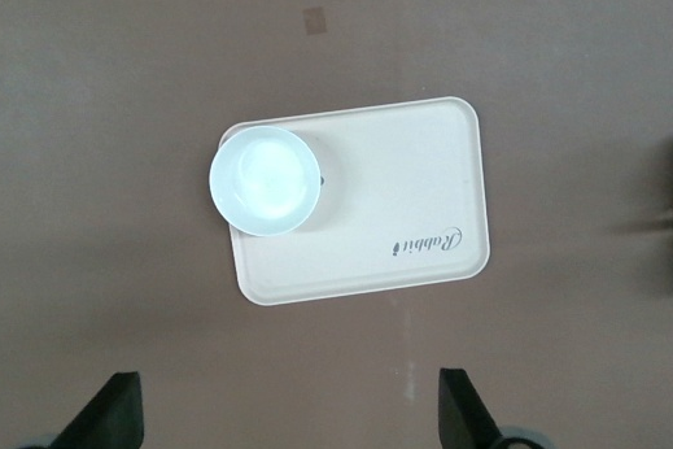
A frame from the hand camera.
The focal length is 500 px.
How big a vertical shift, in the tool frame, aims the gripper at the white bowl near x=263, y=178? Up by 39 mm.
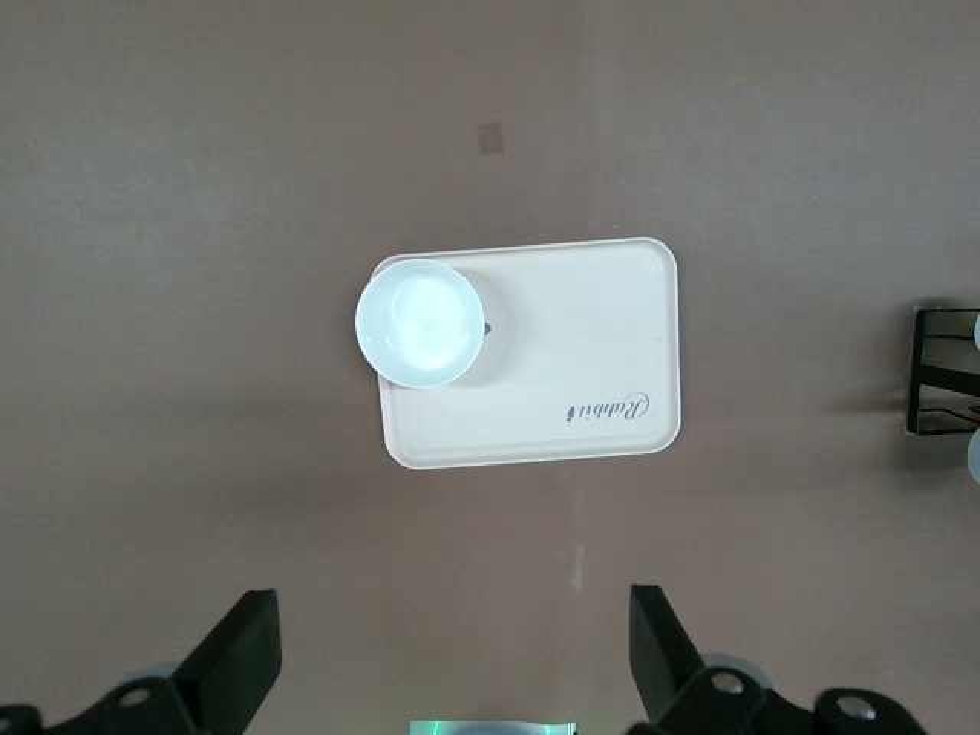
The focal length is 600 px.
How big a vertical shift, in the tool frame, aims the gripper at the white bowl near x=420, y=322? Up by 76 mm.
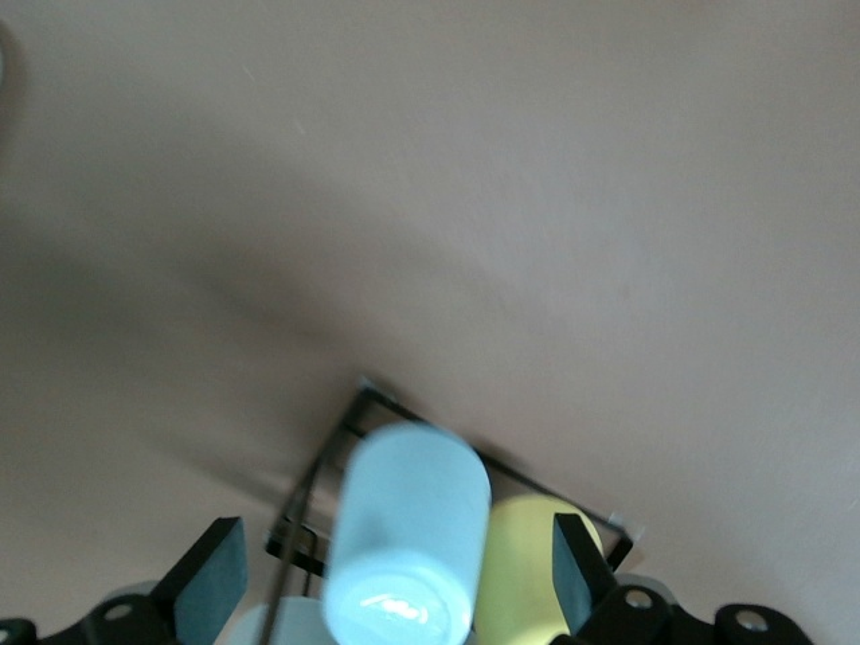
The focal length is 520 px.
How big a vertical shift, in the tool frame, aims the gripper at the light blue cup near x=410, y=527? Down by 23 mm.
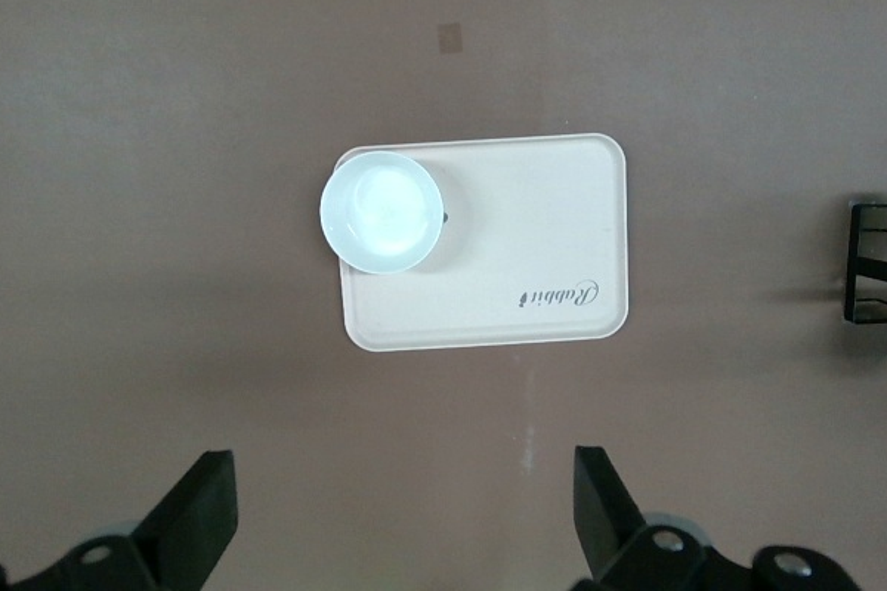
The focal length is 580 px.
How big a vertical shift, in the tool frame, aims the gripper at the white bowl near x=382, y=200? Up by 68 mm.
